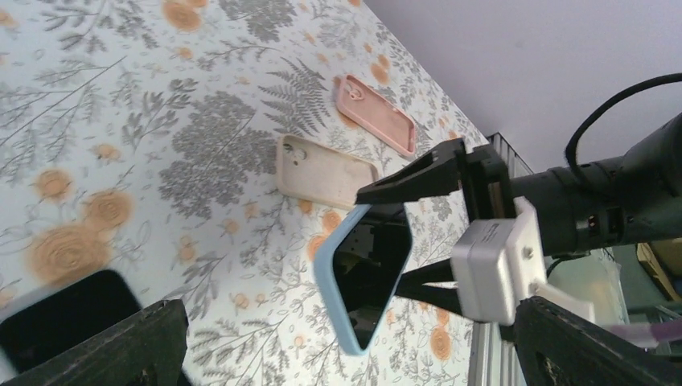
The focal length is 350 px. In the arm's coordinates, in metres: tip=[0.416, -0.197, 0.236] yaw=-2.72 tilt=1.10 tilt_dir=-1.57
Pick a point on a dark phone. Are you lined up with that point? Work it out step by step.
Dark phone: pixel (69, 317)
Where the gripper would land, going straight down: (160, 361)
Error right in the picture ≈ -0.063 m
Error up in the picture ≈ 0.024 m
Picture right, in the arm's axes = (cos(yaw), sin(yaw)) = (cos(-2.72), sin(-2.72)) = (-0.912, -0.409)
Picture up, in the arm's axes = (-sin(yaw), cos(yaw)) = (0.409, -0.912)
Move = error right · picture right + error up · picture up = -0.063 · (-0.912, -0.409) + 0.024 · (0.409, -0.912) = (0.067, 0.004) m
Target = tip + move = (0.416, -0.197) + (0.067, 0.004) = (0.483, -0.193) m
Distance to move = √(0.067² + 0.004²) = 0.067 m
Lined up (within 0.02 m)? 0.067 ≥ 0.02, so no
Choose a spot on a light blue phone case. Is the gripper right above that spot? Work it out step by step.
Light blue phone case: pixel (322, 268)
Where the gripper would land, going straight down: (160, 361)
Error right in the picture ≈ 0.046 m
Error up in the picture ≈ 0.043 m
Picture right, in the arm's axes = (cos(yaw), sin(yaw)) = (cos(-2.72), sin(-2.72)) = (-0.912, -0.409)
Picture up, in the arm's axes = (-sin(yaw), cos(yaw)) = (0.409, -0.912)
Move = error right · picture right + error up · picture up = 0.046 · (-0.912, -0.409) + 0.043 · (0.409, -0.912) = (-0.024, -0.058) m
Target = tip + move = (0.416, -0.197) + (-0.024, -0.058) = (0.392, -0.255) m
Distance to move = √((-0.024)² + (-0.058)²) = 0.063 m
Lined up (within 0.02 m)? 0.063 ≥ 0.02, so no
